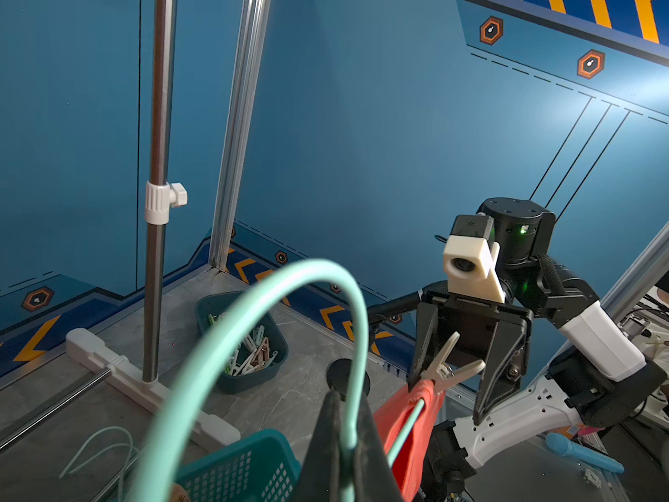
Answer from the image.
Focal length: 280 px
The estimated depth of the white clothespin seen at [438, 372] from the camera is 0.201 metres.
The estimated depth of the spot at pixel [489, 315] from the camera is 0.254 metres.
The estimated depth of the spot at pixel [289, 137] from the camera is 0.760 metres.
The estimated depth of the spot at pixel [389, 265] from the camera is 0.784 metres.
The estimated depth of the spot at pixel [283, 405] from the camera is 0.619 metres.
